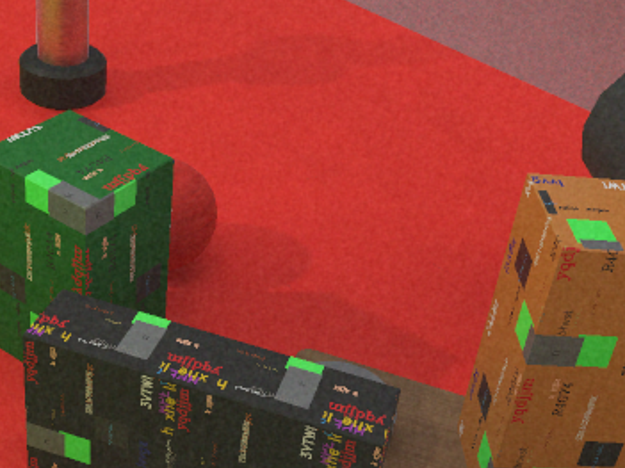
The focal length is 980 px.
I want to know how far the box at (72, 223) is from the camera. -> Approximately 47.9 centimeters
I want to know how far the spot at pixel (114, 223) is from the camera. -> Approximately 49.4 centimeters
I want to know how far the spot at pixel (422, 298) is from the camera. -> Approximately 65.6 centimeters
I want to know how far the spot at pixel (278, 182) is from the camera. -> Approximately 75.3 centimeters
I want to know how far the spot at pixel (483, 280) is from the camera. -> Approximately 68.1 centimeters
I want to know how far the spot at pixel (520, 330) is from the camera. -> Approximately 46.2 centimeters
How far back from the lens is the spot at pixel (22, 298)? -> Approximately 53.2 centimeters
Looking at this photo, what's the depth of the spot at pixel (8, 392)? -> Approximately 54.1 centimeters
